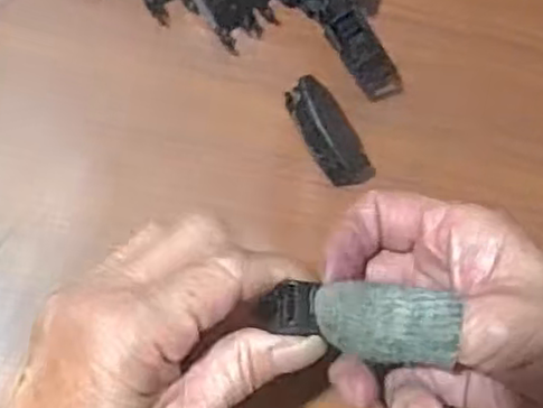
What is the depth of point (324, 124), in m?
0.34
